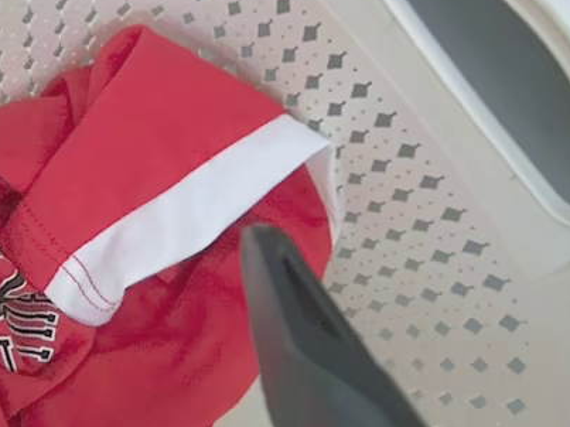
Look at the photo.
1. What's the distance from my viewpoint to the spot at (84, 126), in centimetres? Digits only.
23.0
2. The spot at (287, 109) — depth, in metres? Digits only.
0.265
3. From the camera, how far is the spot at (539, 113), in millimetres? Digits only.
417
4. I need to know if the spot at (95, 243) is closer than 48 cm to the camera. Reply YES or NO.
YES.
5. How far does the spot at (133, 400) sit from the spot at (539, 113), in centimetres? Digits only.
29.3
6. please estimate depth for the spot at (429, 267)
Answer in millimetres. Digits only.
258
